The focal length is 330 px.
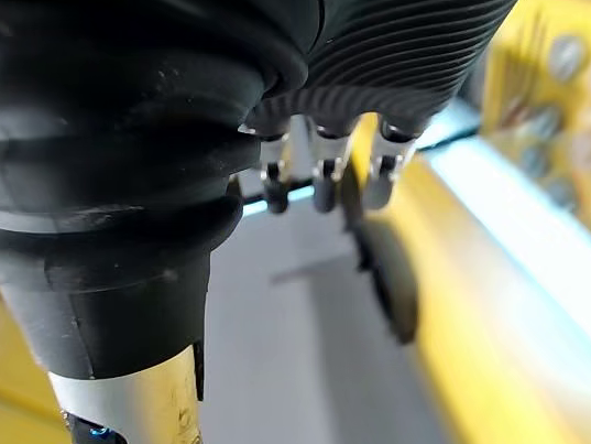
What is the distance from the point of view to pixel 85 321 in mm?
62

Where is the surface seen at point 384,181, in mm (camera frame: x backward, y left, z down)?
(-179, -46, -21)

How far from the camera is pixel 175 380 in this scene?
0.080 m

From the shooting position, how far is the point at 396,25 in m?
0.081

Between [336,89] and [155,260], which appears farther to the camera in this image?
[336,89]

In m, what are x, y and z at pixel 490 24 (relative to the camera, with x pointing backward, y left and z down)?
(-0.089, -0.048, -0.049)

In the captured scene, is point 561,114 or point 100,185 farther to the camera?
point 561,114

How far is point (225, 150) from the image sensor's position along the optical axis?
6.5cm

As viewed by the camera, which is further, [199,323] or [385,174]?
[385,174]

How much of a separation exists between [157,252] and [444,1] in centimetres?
8.1

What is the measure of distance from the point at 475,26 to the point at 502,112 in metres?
0.939

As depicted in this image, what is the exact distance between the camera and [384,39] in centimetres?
8.4

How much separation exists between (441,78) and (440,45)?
0.046 feet

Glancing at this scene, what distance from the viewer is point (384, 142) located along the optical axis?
0.525 ft

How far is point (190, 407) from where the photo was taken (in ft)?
0.291

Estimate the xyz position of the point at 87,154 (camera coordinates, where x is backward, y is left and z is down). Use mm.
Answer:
(-48, 30, -10)

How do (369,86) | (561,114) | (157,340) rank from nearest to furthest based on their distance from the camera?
(157,340) < (369,86) < (561,114)

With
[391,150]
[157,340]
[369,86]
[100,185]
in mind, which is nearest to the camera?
[100,185]

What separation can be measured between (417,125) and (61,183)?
12.6 cm

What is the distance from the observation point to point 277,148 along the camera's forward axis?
173mm

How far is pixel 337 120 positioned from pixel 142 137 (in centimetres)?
10.2

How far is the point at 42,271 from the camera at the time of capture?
0.053m
